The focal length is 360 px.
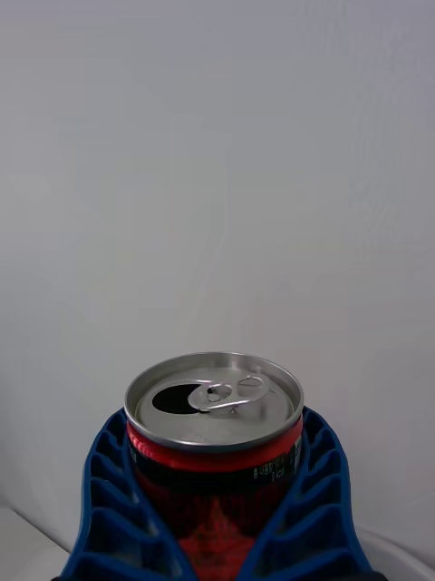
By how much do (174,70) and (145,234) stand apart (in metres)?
0.105

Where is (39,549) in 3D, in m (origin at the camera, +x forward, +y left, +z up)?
(0.558, 0.280, -0.409)

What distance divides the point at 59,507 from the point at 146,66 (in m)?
0.595

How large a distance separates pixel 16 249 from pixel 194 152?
269 millimetres

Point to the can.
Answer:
(214, 427)

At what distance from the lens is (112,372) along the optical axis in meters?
0.340

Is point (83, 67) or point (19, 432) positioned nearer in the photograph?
point (83, 67)

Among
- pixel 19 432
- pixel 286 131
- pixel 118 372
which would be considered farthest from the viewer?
pixel 19 432

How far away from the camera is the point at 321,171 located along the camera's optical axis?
17.4cm

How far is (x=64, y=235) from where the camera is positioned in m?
0.320

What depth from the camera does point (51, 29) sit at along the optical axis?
0.252 meters

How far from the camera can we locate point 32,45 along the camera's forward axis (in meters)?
0.270

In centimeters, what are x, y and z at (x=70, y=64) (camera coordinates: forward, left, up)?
(25.1, 10.4, 16.2)

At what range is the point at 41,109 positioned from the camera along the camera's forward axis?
28.6cm

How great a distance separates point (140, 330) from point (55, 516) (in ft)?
1.500

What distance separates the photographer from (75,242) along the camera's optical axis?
12.32 inches

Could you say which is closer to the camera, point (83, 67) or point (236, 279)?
point (236, 279)

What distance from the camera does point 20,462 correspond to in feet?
1.904
